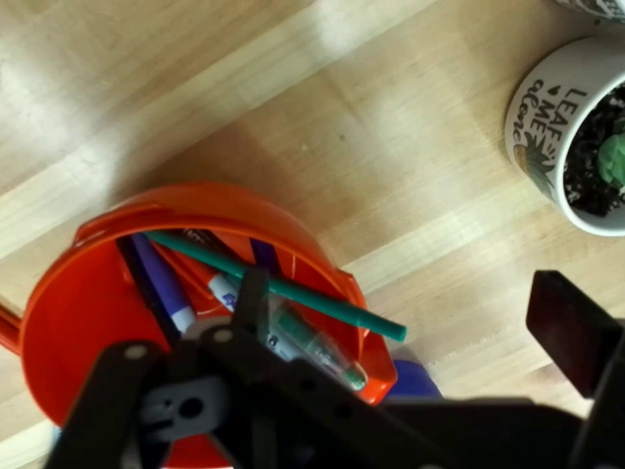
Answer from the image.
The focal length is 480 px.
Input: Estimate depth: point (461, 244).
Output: 282 millimetres
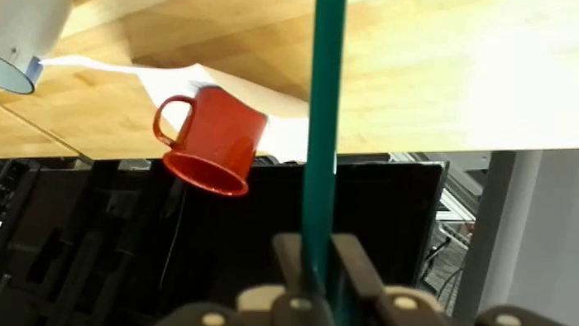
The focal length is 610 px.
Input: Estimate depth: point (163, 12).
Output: 514 millimetres
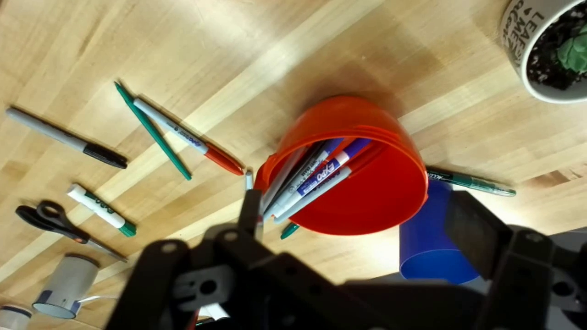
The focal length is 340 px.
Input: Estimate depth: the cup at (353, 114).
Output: 259 millimetres
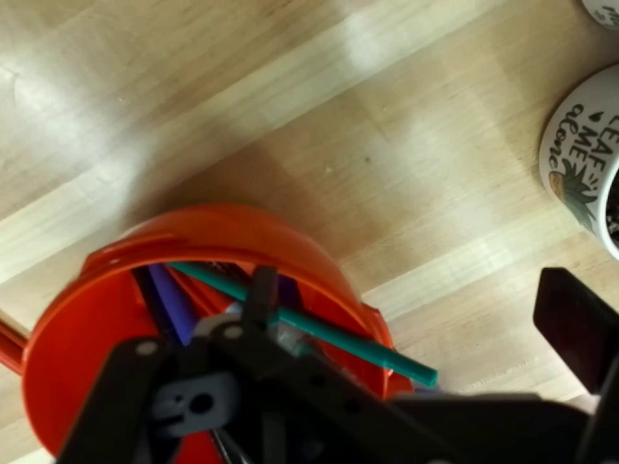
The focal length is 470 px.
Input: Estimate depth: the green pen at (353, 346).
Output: 173 millimetres
